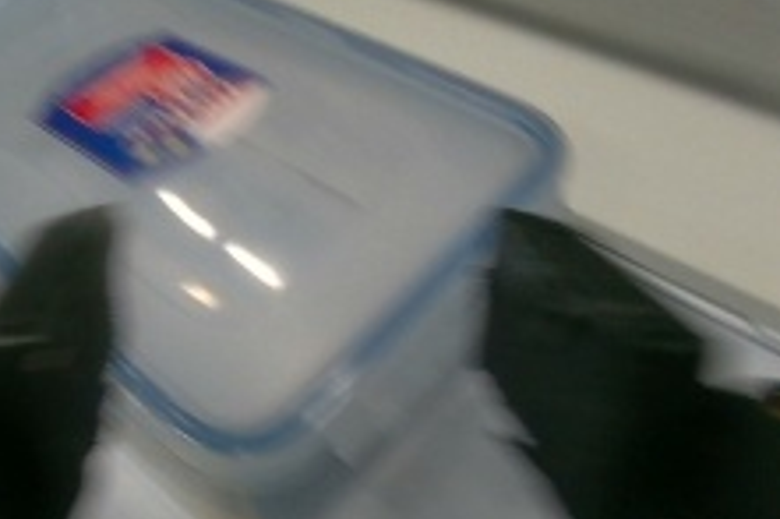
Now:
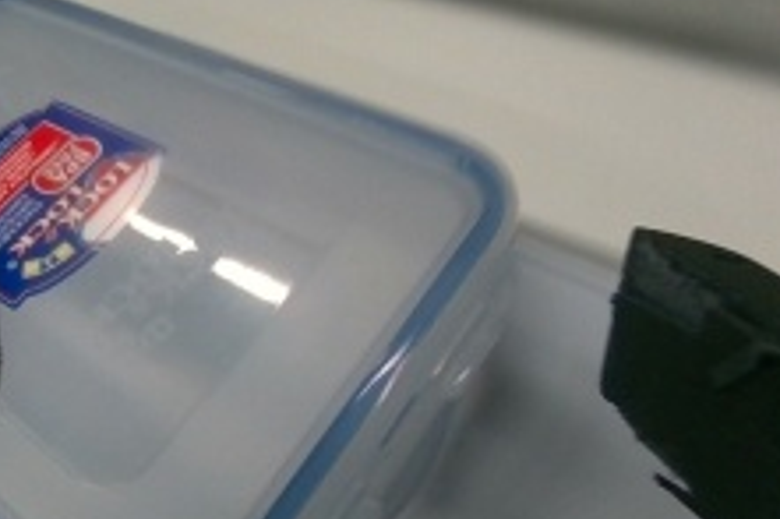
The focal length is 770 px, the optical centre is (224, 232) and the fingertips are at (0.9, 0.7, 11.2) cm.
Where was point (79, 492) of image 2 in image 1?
[190, 332]
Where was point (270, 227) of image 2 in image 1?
[360, 151]
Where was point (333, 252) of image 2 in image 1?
[412, 176]
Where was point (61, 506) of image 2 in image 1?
[174, 341]
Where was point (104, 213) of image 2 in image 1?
[216, 124]
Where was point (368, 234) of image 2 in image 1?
[442, 166]
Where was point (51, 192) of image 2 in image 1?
[166, 102]
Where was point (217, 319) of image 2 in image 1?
[313, 215]
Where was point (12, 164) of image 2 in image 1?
[128, 75]
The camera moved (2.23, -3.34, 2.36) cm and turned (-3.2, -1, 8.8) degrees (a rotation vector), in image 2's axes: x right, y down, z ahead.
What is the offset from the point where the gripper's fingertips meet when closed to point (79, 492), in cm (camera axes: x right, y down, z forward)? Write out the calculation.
Same point in image 1: (190, 332)
Lens distortion: small
Corrected for the turn = (190, 332) rotated by (3.2, 1, -8.8) degrees = (216, 292)
Disparity in y = 292 − 492 = -200 px
Pixels from centre = 292 − 232 = 60 px
Depth = (focal length × move down − pixels from centre × move ahead) ÷ disparity = (770 × (-3.34) − 60 × 2.36) ÷ (-200) = (-2571.8 − 141.6) ÷ (-200) = -2713.4 ÷ (-200) = 13.6 cm
Right of the camera = (x − centre x) × depth ÷ focal length = (79 − 224) × 13.6 ÷ 770 = -2.6 cm
Down from the camera = (y − centre y) × depth ÷ focal length = (492 − 232) × 13.6 ÷ 770 = 4.6 cm
Offset = (right, down, depth) − fingertips = (-2.6, 4.6, 13.6) − (0.9, 0.7, 11.2) = (-3.5, 3.9, 2.4) cm
Between the fingers? no
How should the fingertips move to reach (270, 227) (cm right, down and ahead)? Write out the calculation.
Same point in image 1: (360, 151)
Lens distortion: small
Corrected for the turn = (360, 151) rotated by (3.2, 1, -8.8) degrees = (358, 86)
Disparity in y = 86 − 227 = -141 px
Pixels from centre = 86 − 232 = -146 px
Depth = (focal length × move down − pixels from centre × move ahead) ÷ disparity = (770 × (-3.34) − (-146) × 2.36) ÷ (-141) = (-2571.8 − (-344.56)) ÷ (-141) = -2227.24 ÷ (-141) = 15.8 cm
Right of the camera = (x − centre x) × depth ÷ focal length = (270 − 224) × 15.8 ÷ 770 = 0.9 cm
Down from the camera = (y − centre y) × depth ÷ focal length = (227 − 232) × 15.8 ÷ 770 = -0.1 cm
Offset = (right, down, depth) − fingertips = (0.9, -0.1, 15.8) − (0.9, 0.7, 11.2) = (0.0, -0.8, 4.6) cm
Between the fingers? no
